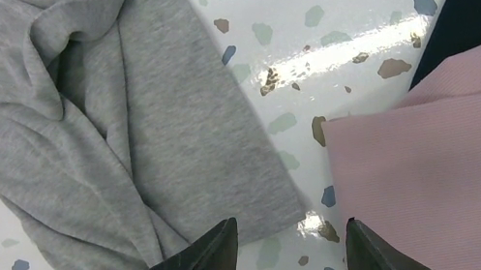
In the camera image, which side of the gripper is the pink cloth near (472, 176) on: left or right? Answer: right
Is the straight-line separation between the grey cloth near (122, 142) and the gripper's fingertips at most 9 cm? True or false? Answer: False
